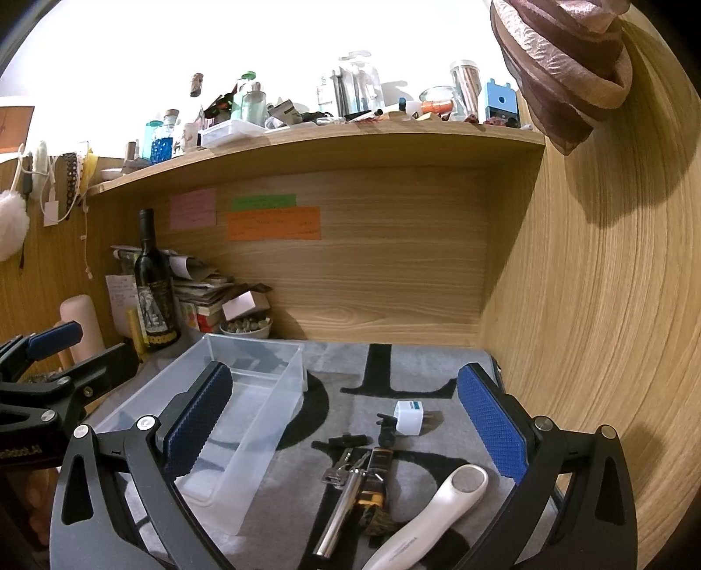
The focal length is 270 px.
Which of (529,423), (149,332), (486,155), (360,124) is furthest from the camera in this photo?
(149,332)

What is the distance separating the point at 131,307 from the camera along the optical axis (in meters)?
0.441

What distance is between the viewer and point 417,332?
51.4cm

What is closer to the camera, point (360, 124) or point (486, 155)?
point (360, 124)

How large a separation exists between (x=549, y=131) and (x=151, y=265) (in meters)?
0.549

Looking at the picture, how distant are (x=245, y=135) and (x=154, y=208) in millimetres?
472

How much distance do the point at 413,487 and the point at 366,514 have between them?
0.055 m

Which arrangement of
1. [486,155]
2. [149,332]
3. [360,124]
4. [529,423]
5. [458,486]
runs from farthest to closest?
[149,332], [486,155], [360,124], [458,486], [529,423]

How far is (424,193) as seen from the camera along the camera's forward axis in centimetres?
44.4

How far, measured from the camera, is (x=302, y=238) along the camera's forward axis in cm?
50.7

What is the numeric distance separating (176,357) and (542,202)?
60.4 cm

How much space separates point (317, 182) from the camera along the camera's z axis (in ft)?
1.547

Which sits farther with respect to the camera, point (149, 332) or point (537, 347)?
point (149, 332)

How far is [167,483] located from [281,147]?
0.319 metres

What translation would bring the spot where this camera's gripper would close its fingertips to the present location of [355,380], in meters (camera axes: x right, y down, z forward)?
(0.018, 0.100, 0.266)

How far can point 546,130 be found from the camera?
0.421 ft

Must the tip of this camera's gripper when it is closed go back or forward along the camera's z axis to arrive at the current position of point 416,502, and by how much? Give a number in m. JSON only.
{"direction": "forward", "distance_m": 0.057}

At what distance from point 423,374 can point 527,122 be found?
1.299ft

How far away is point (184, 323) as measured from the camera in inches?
18.54

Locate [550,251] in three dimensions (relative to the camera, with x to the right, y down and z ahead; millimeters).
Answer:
(225, -43, 229)

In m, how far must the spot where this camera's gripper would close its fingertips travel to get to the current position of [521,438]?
0.088

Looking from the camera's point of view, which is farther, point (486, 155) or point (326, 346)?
point (326, 346)

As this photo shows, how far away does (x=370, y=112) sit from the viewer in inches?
9.98

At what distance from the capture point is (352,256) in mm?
500

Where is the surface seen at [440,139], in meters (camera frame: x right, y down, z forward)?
(0.108, -0.167, 0.252)

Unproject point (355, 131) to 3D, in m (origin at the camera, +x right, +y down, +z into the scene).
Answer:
(0.012, -0.163, 0.244)

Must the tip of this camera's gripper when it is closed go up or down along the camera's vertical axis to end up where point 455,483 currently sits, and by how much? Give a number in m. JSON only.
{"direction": "down", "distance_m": 0.131}
